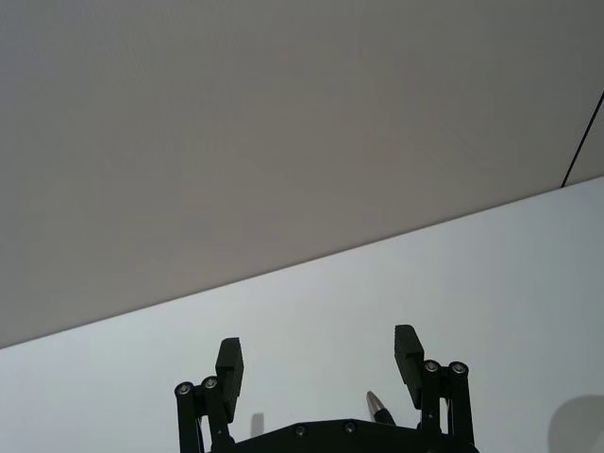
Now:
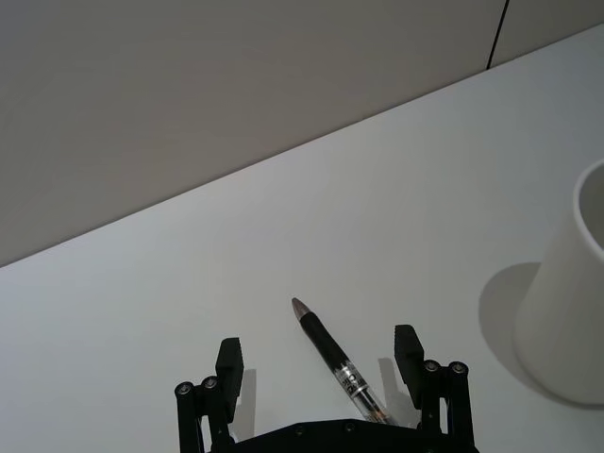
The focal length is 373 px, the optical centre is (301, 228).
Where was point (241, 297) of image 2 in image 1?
[305, 382]
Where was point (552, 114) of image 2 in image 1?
out of view
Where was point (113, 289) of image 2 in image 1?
[196, 354]
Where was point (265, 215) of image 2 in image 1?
[333, 307]
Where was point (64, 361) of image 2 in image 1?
[149, 414]
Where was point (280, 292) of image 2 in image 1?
[341, 383]
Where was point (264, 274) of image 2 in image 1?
[328, 363]
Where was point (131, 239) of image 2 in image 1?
[216, 311]
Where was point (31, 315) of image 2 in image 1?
[127, 366]
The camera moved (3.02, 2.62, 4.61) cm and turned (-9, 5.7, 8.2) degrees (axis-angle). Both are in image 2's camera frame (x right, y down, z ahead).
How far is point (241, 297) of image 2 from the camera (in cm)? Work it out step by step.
Same point in image 1: (305, 382)
Lens distortion: small
With the camera's turn undone = (305, 382) rotated by (9, -5.7, -8.2) degrees = (285, 318)
Disparity in x = 285 − 241 = 44 px
Pixels from centre = 285 − 301 = -16 px
Depth = (focal length × move right − pixels from centre × move ahead) / disparity = (373 × 3.02 − (-16) × 4.61) / 44 = (1126.46 − (-73.76)) / 44 = 1200.22 / 44 = 27.3 cm
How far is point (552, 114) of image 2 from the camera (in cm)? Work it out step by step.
Same point in image 1: out of view, so can't triangulate
Estimated depth ≈ 35.9 cm
